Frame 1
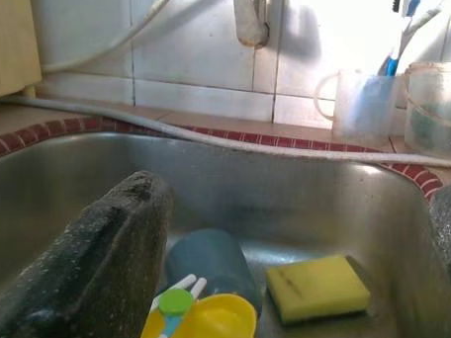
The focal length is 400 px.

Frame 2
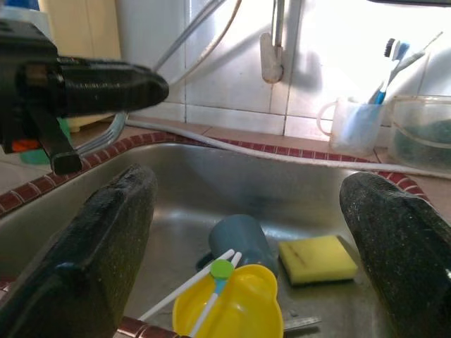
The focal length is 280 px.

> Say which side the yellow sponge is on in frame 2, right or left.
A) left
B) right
B
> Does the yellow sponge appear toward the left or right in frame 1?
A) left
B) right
B
